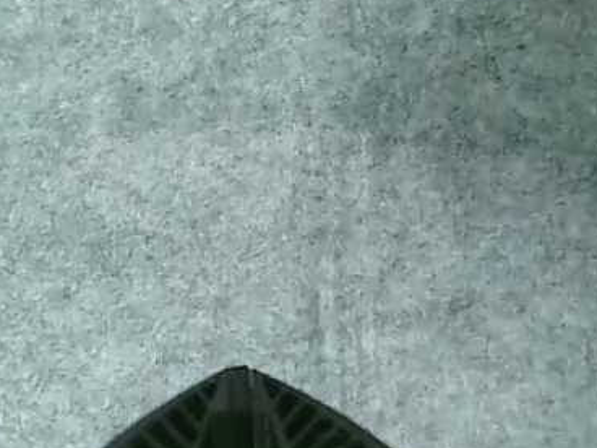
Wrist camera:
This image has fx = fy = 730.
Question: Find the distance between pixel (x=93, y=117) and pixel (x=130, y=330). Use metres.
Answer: In the real scene, pixel (x=93, y=117) and pixel (x=130, y=330) are separated by 0.066 m, point to point.

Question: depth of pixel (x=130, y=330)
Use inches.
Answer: The depth of pixel (x=130, y=330) is 9.0 in.

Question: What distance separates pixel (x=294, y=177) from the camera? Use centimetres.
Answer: Seen from the camera, pixel (x=294, y=177) lies at a depth of 21.6 cm.

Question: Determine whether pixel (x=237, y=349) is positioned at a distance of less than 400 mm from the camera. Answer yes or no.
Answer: Yes

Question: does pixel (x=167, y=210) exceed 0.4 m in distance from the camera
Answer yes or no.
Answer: No

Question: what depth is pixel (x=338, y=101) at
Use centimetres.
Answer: From where the picture was taken, pixel (x=338, y=101) is about 21.1 cm away.

